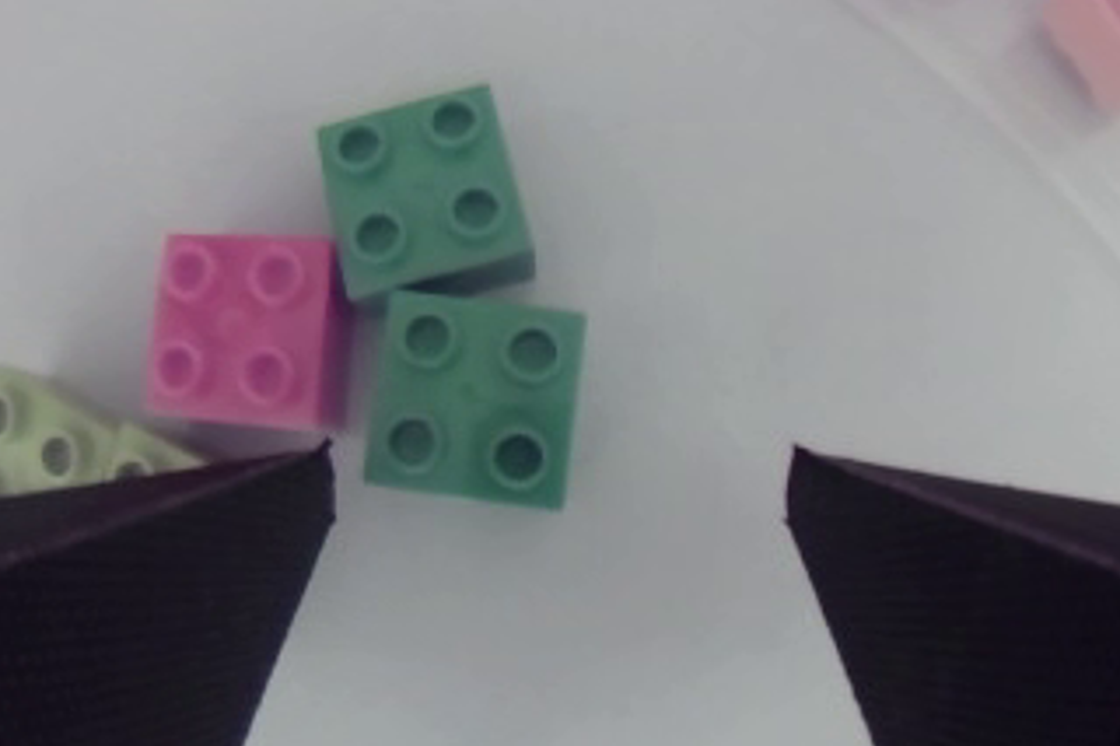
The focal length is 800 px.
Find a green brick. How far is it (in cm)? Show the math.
Pixel: (474, 404)
Endpoints: (376, 387), (574, 412)
Span in pixels = √((574 - 376)² + (412 - 387)²) = 200 px
Physical span ≈ 3.0 cm
Depth = focal length · physical span / span in pixels = 800 · 3.0 / 200 = 12.0 cm
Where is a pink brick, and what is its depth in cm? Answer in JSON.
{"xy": [246, 323], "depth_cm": 12.1}
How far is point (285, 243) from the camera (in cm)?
12.4
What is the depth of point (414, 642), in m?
0.127
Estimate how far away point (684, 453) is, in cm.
13.7
